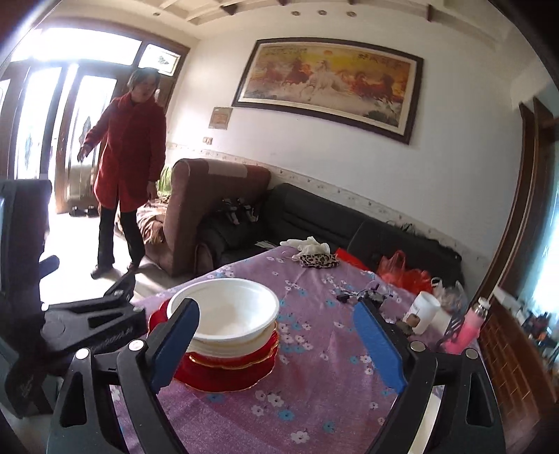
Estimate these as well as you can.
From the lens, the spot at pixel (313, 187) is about 1.910m away.
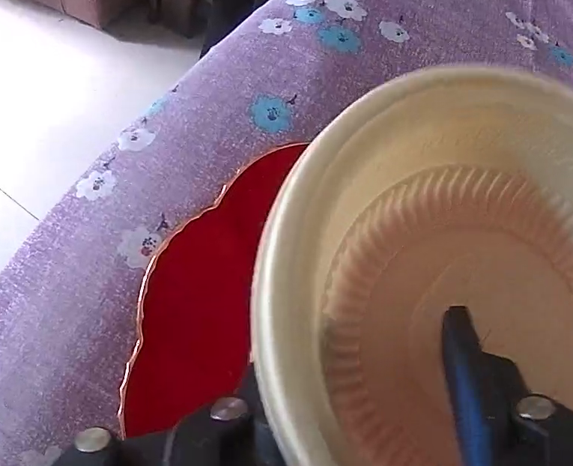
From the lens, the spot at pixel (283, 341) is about 0.087m away.
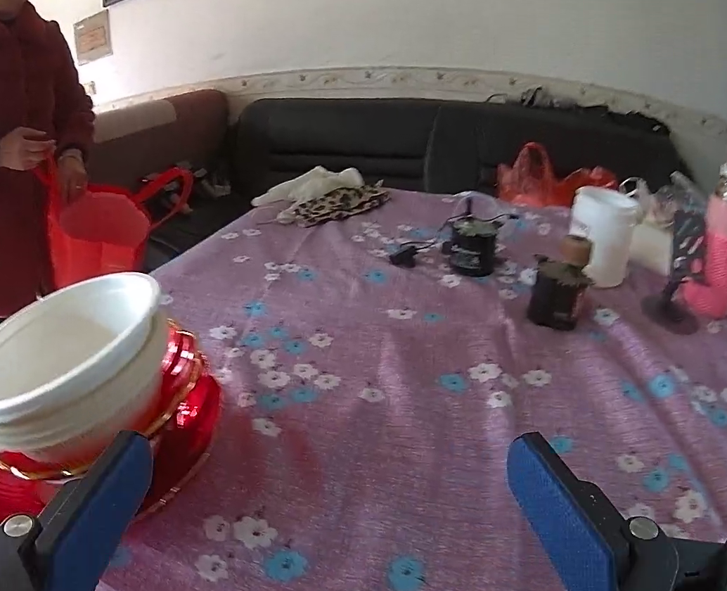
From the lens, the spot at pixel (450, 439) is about 0.297m away.
